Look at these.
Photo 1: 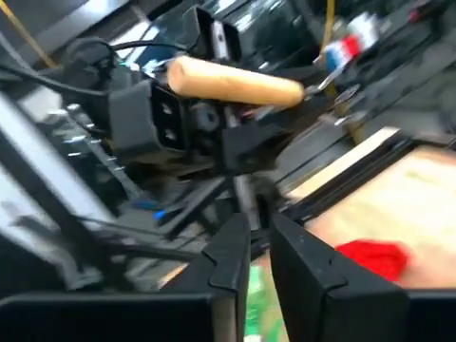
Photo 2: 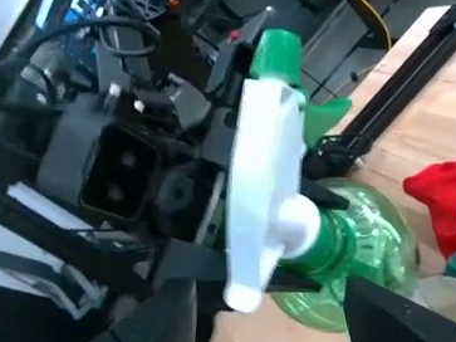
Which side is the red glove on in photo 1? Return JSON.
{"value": "right"}
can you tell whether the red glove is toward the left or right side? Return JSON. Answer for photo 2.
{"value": "right"}
